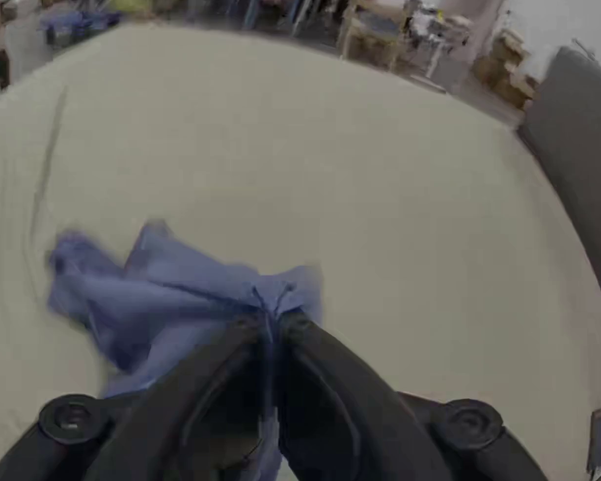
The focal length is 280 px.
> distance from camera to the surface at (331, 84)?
Roughly 0.779 m.
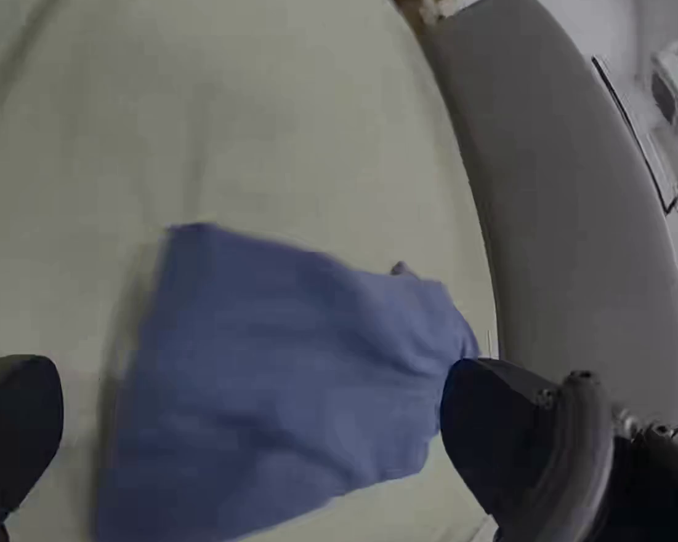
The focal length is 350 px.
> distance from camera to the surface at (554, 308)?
Roughly 0.793 m.
